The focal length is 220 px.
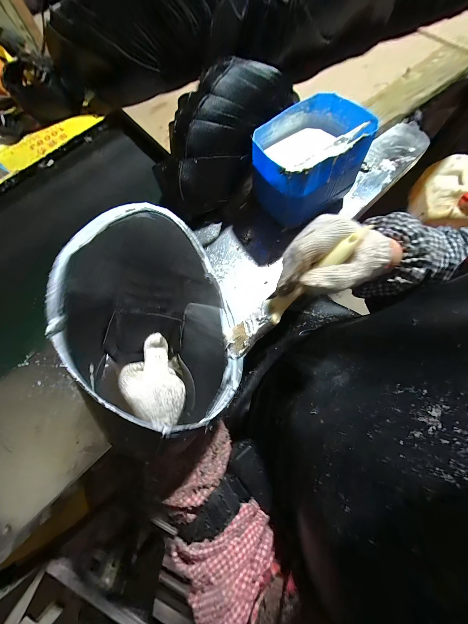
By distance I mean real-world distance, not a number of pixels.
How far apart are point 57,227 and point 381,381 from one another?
3.022 feet

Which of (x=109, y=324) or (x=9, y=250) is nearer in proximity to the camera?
(x=109, y=324)

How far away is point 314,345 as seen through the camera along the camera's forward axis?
0.325 meters

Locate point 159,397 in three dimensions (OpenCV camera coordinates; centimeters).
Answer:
(-8.0, 9.2, 23.2)

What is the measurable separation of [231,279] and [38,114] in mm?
717

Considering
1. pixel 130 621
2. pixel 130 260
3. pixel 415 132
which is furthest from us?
pixel 415 132

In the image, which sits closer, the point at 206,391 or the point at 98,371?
the point at 98,371

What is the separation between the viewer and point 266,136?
396 millimetres

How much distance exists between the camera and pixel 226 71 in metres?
0.372

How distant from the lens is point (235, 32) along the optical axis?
1.623ft

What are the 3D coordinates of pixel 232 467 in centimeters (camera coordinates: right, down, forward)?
(-0.2, 17.6, 24.5)

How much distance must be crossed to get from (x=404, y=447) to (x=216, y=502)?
18.3 cm

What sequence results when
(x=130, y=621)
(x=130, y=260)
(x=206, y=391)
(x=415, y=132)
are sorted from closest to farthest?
(x=130, y=260)
(x=206, y=391)
(x=130, y=621)
(x=415, y=132)

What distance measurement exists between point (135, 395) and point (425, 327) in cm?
30.1

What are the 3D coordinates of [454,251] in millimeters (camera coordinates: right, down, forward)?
(265, -73, 261)

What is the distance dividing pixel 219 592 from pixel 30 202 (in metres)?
0.913

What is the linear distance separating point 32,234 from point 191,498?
831 mm

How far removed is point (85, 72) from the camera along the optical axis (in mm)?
577

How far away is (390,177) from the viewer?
480 mm

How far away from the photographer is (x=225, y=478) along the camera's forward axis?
245 mm

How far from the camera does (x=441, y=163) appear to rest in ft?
3.213

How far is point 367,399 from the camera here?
20.7 cm

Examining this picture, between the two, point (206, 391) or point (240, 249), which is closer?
point (206, 391)
